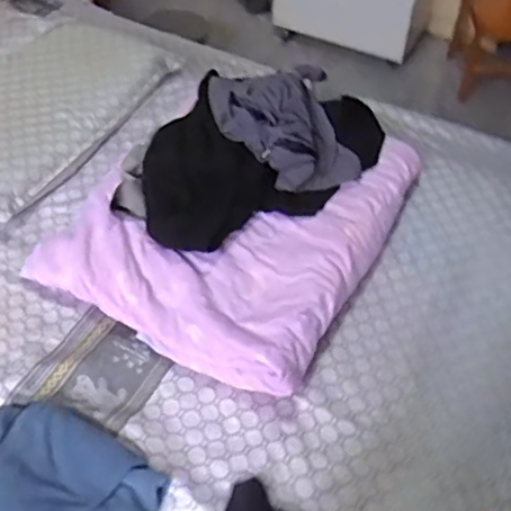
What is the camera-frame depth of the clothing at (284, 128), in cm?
144.7
